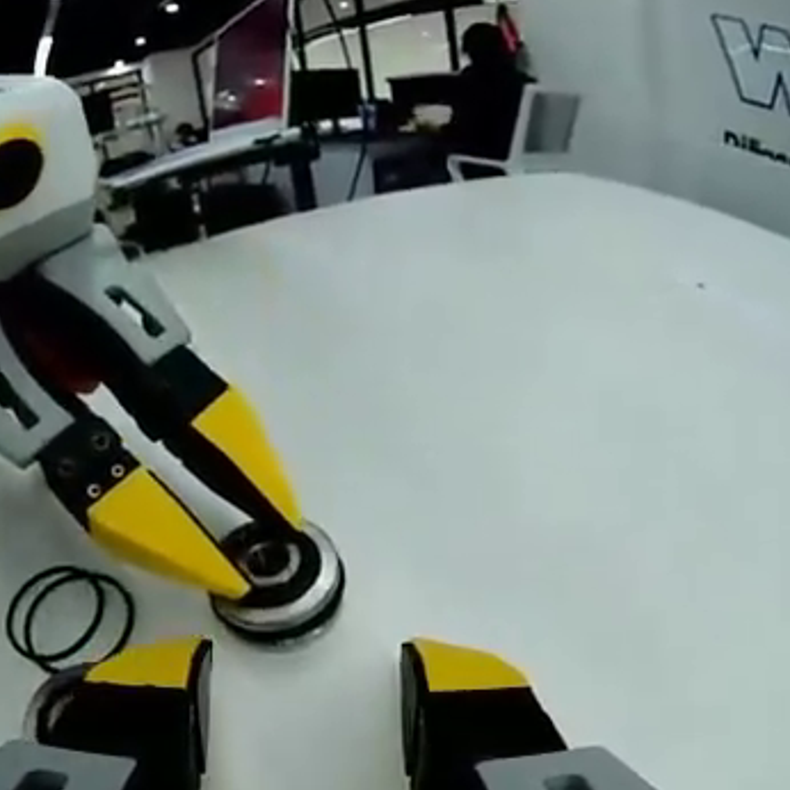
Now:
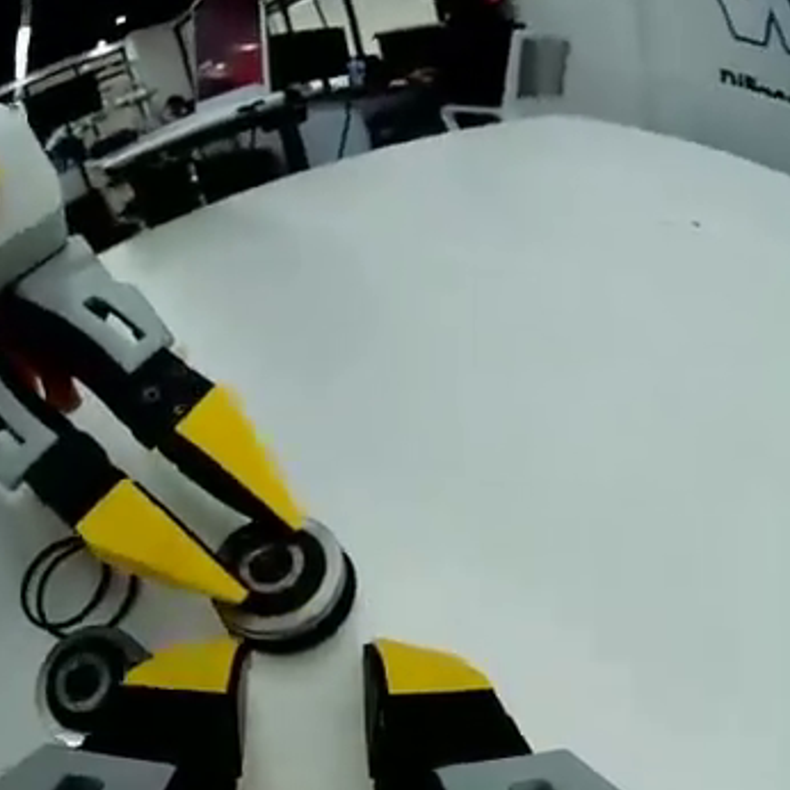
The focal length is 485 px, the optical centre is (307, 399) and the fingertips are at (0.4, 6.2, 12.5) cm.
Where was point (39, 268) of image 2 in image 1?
[64, 251]
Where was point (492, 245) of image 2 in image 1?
[502, 295]
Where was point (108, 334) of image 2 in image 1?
[127, 325]
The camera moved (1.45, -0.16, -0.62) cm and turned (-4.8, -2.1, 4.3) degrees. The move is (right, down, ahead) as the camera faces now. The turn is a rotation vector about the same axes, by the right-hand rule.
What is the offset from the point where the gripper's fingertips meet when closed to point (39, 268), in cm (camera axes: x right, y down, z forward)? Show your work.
Match in image 1: (64, 251)
Lens distortion: too large to triangulate
Depth ≈ 13.8 cm
Right of the camera ≈ -8.8 cm
Down from the camera ≈ -4.3 cm
Offset = (right, down, depth) − fingertips = (-8.8, -4.3, 13.8) − (0.4, 6.2, 12.5) = (-9.2, -10.5, 1.3) cm
Between the fingers? no
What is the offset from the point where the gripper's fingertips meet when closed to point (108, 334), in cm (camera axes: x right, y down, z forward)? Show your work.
Match in image 1: (127, 325)
Lens distortion: too large to triangulate
Depth ≈ 14.0 cm
Right of the camera ≈ -6.2 cm
Down from the camera ≈ -2.0 cm
Offset = (right, down, depth) − fingertips = (-6.2, -2.0, 14.0) − (0.4, 6.2, 12.5) = (-6.6, -8.2, 1.5) cm
Between the fingers? no
